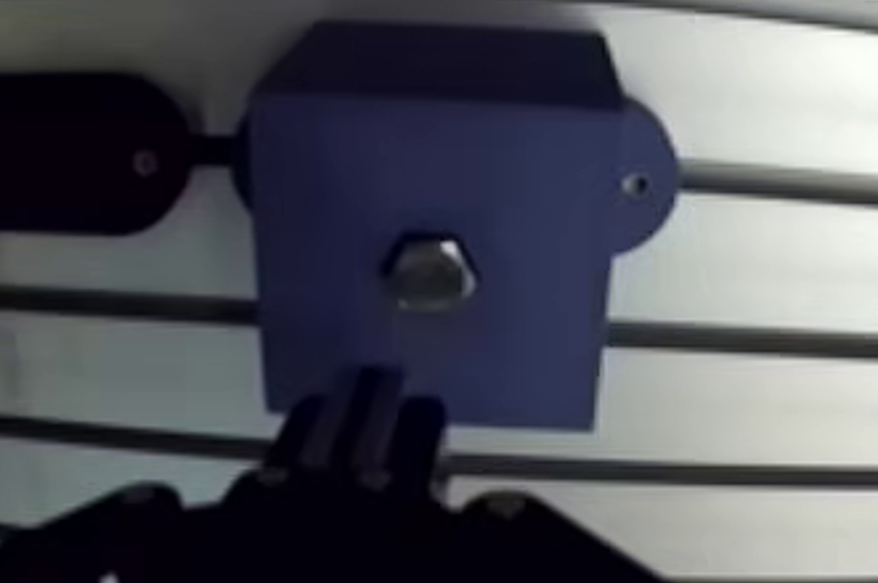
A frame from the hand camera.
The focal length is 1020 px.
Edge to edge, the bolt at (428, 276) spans 1.8 cm.
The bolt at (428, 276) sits 20.5 cm from the camera.
